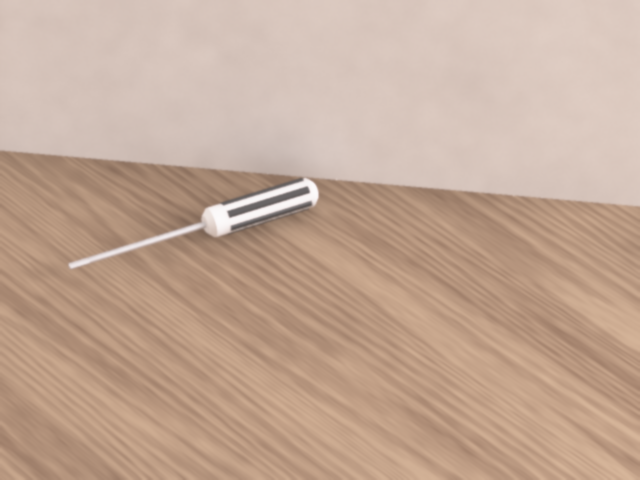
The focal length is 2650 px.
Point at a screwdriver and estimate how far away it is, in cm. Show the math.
Position in the image: (235, 214)
Opposite edges: (69, 266), (316, 189)
Apparent size = √((316 - 69)² + (266 - 189)²) = 259 px
Physical size ≈ 12.8 cm
Depth = focal length · physical size / apparent size = 2650 · 12.8 / 259 = 131.0 cm
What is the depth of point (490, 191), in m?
1.31
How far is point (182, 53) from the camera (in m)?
1.28
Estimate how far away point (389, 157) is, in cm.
130.5
